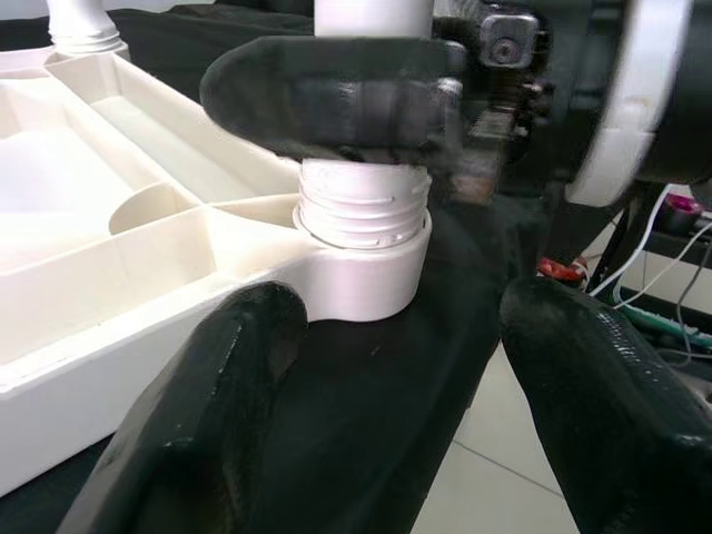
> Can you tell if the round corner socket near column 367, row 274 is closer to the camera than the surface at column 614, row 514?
no
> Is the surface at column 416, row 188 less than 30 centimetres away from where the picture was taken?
yes
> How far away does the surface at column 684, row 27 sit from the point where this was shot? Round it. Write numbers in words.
nine centimetres
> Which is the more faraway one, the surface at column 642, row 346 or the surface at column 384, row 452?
the surface at column 384, row 452
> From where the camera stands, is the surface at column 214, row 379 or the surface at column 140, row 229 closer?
the surface at column 214, row 379
